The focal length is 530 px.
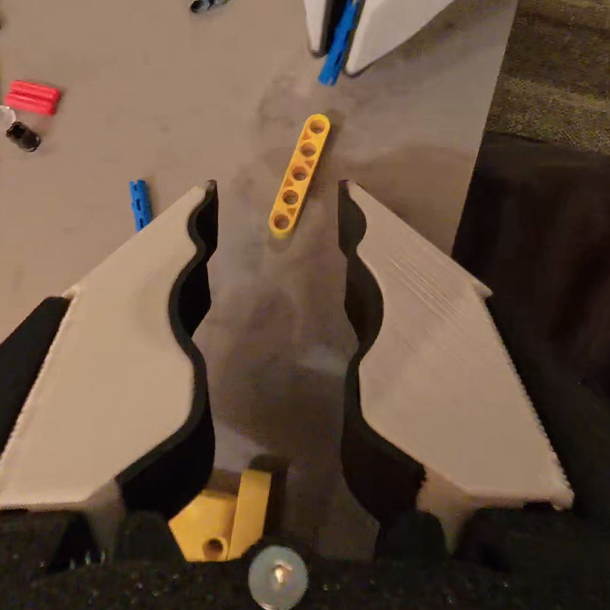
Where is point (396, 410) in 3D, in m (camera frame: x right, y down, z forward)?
(0.013, 0.014, 0.076)

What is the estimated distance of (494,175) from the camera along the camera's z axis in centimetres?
29.3

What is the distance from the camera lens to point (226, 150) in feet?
0.539

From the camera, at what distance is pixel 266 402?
0.157 metres

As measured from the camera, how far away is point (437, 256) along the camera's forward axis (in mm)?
106

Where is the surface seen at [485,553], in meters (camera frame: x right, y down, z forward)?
(0.021, 0.028, 0.066)

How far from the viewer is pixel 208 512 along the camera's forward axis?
14.7cm

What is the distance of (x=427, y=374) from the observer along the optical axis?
0.082m

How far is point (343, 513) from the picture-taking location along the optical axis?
0.506 ft

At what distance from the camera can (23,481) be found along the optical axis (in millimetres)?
66

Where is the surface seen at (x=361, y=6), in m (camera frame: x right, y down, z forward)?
(0.013, -0.066, 0.109)

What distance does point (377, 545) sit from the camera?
147mm
